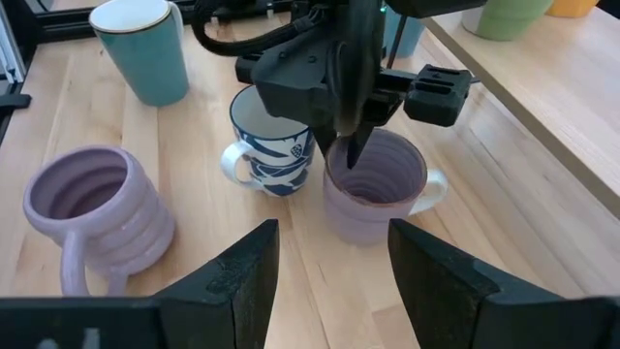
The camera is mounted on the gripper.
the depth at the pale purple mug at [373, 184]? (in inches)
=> 13
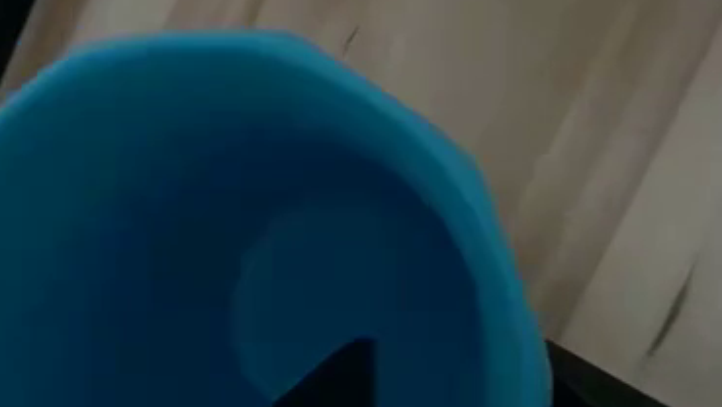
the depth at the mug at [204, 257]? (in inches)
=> 5
